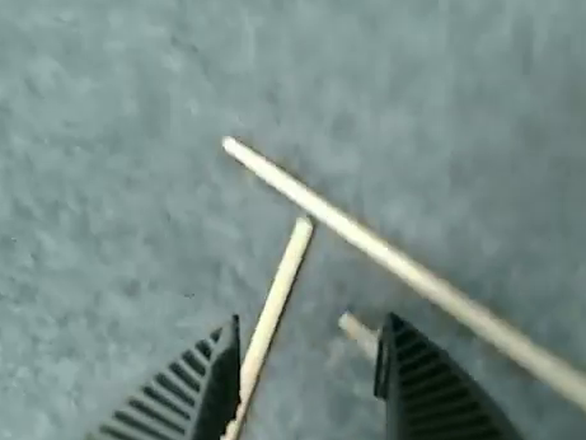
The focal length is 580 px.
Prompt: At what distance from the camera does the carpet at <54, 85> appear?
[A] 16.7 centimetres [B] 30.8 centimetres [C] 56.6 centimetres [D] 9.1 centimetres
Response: A

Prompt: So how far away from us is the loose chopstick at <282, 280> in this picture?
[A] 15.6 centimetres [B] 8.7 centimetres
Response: A

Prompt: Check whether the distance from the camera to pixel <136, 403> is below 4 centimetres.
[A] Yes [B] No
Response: B

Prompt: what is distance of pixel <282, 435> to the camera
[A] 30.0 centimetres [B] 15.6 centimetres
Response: B

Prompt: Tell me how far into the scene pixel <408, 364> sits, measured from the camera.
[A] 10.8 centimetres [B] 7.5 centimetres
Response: A

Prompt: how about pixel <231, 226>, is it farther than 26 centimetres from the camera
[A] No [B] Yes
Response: A

